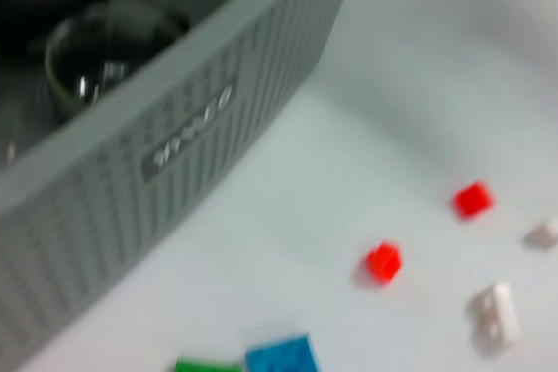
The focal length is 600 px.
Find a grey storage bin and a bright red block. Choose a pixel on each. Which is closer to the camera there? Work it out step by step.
Grey storage bin: at (60, 206), depth ≈ 19.4 cm
Bright red block: at (384, 262), depth ≈ 31.9 cm
Depths: 19.4 < 31.9
Closer: grey storage bin
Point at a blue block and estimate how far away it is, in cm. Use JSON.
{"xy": [283, 369], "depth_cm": 29.1}
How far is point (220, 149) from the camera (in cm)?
28.8
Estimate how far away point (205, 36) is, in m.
0.205
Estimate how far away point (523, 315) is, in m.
0.332
